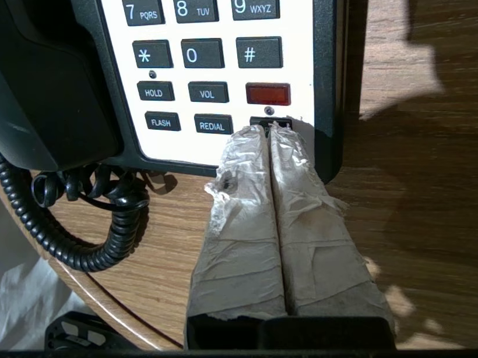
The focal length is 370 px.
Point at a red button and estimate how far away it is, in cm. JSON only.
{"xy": [269, 94], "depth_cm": 11.9}
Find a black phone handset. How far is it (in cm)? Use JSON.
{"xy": [5, 54], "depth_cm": 11.9}
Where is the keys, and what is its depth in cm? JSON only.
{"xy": [203, 54], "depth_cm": 12.0}
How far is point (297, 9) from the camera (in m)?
0.103
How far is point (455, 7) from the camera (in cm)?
11.9
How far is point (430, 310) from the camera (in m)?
0.163
